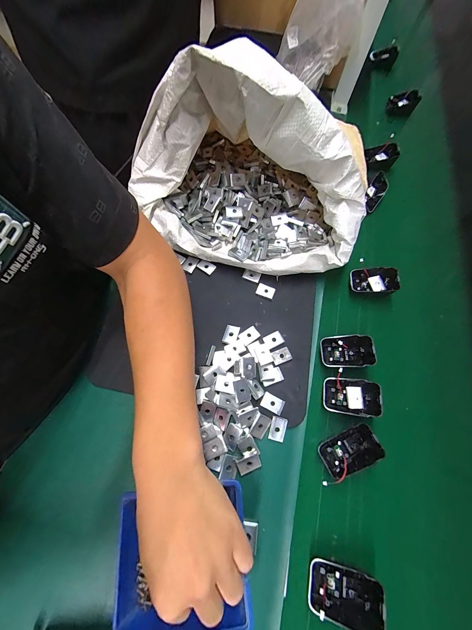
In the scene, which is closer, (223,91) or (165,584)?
(165,584)

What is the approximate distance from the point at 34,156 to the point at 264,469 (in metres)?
0.372

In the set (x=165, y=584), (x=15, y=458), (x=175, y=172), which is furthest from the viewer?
(x=175, y=172)

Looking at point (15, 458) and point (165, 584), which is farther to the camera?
point (15, 458)

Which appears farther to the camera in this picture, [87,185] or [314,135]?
[314,135]

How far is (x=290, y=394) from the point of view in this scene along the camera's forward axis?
1.100 ft

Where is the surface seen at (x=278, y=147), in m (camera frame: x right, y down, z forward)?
(0.058, -0.229, 0.339)

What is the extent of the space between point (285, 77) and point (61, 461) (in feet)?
1.804

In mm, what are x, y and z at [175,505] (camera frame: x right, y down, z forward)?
(-47, 147, 192)

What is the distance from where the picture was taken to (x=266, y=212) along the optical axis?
1.433ft

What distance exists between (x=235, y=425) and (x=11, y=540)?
27.3cm

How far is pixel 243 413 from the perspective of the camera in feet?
1.042

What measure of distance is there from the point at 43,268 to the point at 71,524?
293 millimetres

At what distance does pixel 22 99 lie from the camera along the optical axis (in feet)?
0.533

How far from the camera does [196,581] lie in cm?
17.7

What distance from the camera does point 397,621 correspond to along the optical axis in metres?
0.544

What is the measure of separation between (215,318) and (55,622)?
1.176ft

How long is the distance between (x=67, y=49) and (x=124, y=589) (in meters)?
0.693

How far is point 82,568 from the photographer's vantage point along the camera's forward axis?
0.888 feet

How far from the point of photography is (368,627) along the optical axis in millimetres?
236

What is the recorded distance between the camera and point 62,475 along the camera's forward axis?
300 mm

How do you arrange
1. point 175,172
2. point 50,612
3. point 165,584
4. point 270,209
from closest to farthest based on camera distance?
point 165,584 < point 50,612 < point 175,172 < point 270,209

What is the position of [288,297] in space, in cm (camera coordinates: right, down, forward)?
(8.4, -2.7, 39.6)
